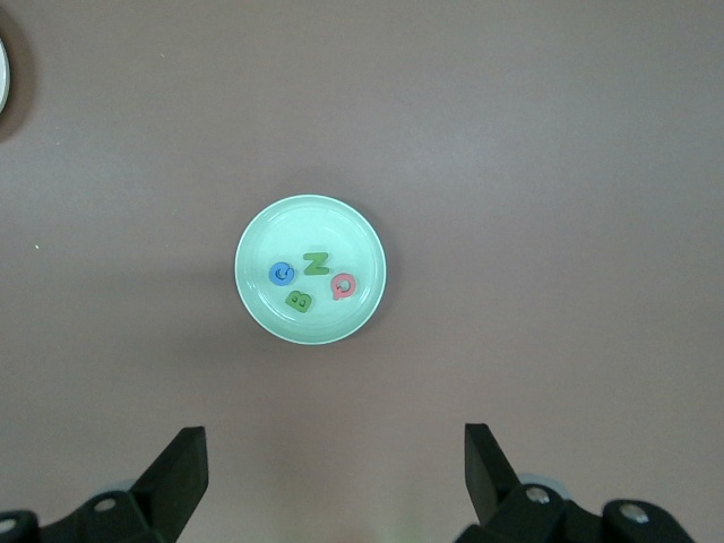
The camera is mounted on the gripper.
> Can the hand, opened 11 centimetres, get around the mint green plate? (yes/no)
No
